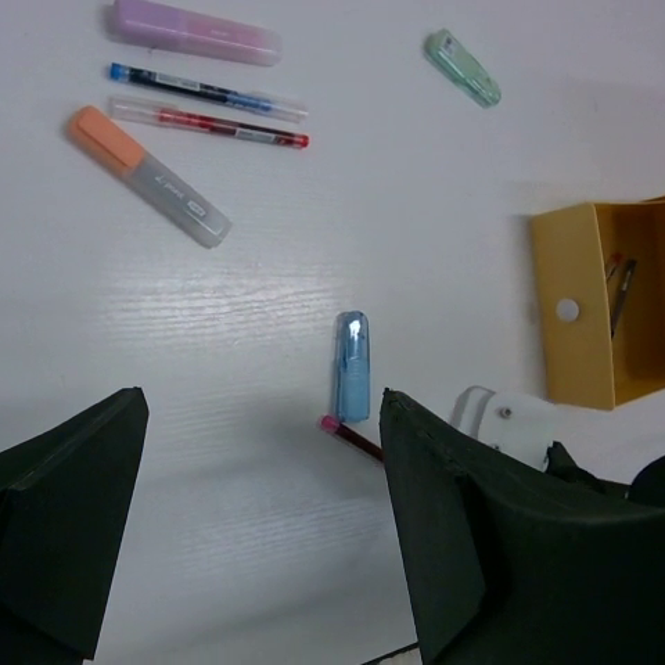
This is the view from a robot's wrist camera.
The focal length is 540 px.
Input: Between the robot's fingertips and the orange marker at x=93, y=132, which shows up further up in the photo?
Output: The orange marker at x=93, y=132.
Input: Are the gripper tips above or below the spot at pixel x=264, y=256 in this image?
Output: Below.
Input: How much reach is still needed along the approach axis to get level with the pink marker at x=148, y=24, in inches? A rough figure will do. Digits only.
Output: 11
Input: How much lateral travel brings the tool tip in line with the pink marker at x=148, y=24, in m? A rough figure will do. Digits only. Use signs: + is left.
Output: 0.08
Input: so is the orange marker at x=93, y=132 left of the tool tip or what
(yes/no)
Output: Yes.
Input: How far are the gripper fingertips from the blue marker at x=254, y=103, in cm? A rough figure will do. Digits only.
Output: 30
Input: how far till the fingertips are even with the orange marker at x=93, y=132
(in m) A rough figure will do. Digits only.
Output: 0.22
